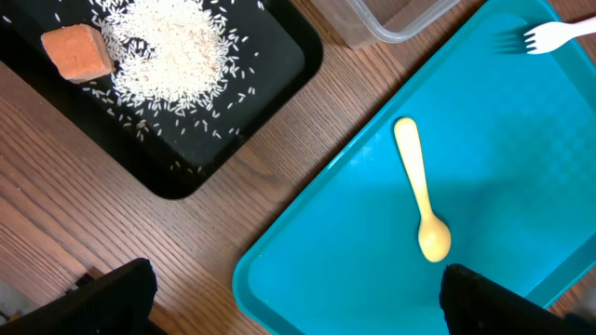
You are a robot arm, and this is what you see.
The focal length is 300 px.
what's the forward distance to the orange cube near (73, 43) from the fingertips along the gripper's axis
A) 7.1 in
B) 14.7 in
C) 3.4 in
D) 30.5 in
A)
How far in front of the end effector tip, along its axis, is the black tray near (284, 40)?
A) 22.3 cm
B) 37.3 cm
A)
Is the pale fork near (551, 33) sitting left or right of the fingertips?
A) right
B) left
A)
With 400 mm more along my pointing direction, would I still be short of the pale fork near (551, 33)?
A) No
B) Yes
A)
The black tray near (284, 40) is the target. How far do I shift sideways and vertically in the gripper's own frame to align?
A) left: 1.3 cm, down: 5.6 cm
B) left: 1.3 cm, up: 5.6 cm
B)
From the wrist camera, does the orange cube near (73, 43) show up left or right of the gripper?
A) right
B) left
B)
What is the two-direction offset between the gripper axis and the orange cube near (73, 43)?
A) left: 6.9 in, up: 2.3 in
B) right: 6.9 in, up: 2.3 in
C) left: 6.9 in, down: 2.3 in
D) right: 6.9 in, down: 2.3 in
A)
